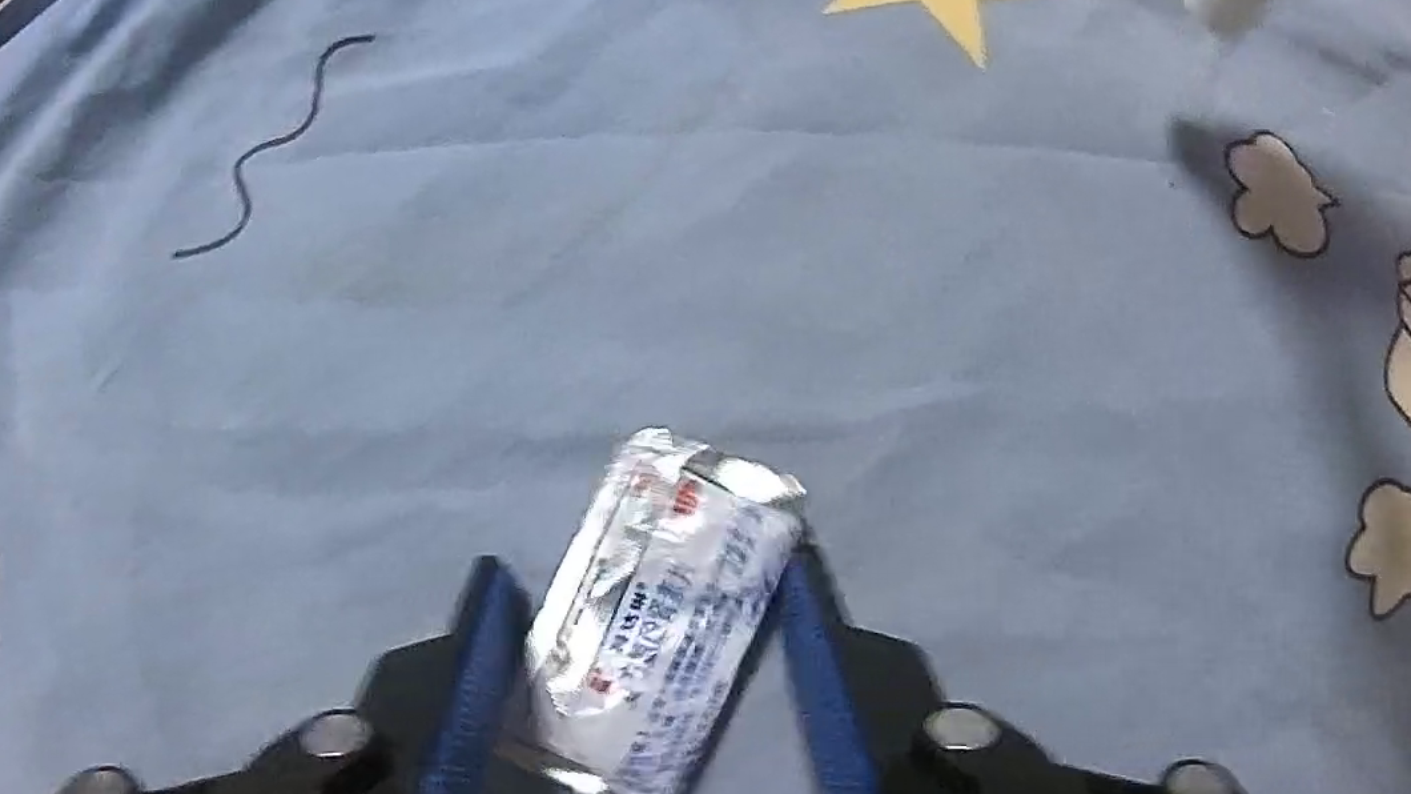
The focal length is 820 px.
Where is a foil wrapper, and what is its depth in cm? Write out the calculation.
Pixel: (648, 622)
Edge pixels: (550, 585), (743, 668)
Apparent size = sqrt((743 - 550)^2 + (668 - 585)^2) = 210 px
Real size: about 3.1 cm
Distance = focal length * real size / apparent size = 820 * 3.1 / 210 = 12.1 cm
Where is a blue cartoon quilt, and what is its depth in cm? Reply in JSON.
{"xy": [730, 57], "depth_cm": 15.1}
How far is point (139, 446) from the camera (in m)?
0.134
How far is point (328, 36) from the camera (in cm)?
15.6
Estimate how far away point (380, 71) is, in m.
0.155
